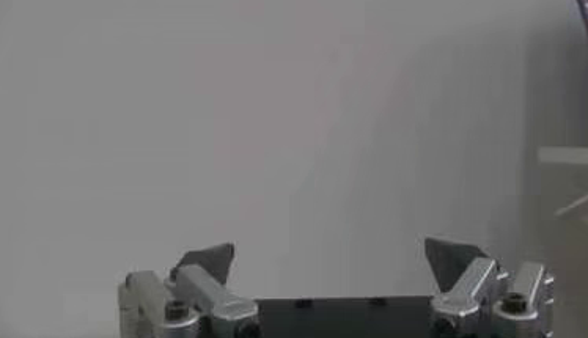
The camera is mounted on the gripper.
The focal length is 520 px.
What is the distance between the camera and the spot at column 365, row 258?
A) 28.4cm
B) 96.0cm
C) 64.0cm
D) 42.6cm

C

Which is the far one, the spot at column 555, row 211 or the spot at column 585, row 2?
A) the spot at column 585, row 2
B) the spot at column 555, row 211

B

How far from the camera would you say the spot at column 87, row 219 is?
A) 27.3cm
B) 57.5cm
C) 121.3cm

B

